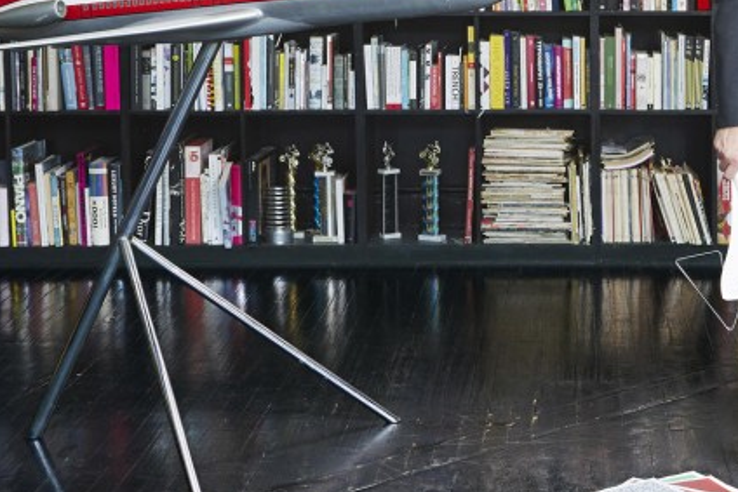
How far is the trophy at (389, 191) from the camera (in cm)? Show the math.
Edges: (387, 142), (390, 241)
Actual size ≈ 39.3 cm
Size in pixels = sqrt((390 - 387)^2 + (241 - 142)^2) = 99 px
Focal length ≈ 1590 px
Depth = focal length * actual size / size in pixels = 1590 * 39.3 / 99 = 631.2 cm
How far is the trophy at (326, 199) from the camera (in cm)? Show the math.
Edges: (327, 143), (328, 243)
Actual size ≈ 38.7 cm
Size in pixels = sqrt((328 - 327)^2 + (243 - 143)^2) = 100 px
Depth = focal length * actual size / size in pixels = 1590 * 38.7 / 100 = 615.3 cm
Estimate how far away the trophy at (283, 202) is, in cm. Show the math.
Edges: (288, 146), (287, 244)
Actual size ≈ 38.2 cm
Size in pixels = sqrt((288 - 287)^2 + (244 - 146)^2) = 98 px
Depth = focal length * actual size / size in pixels = 1590 * 38.2 / 98 = 619.8 cm
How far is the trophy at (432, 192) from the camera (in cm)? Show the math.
Edges: (432, 141), (432, 242)
Actual size ≈ 39.2 cm
Size in pixels = 242 - 141 = 101 px
Depth = focal length * actual size / size in pixels = 1590 * 39.2 / 101 = 617.1 cm
